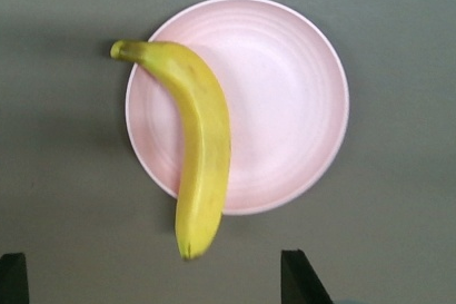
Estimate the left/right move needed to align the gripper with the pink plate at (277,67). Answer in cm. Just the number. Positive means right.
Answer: +9.8
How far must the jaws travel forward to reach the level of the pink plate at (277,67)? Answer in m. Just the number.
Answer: 0.233
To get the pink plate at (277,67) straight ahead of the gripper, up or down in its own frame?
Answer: up
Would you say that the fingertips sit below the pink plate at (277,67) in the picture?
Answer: yes
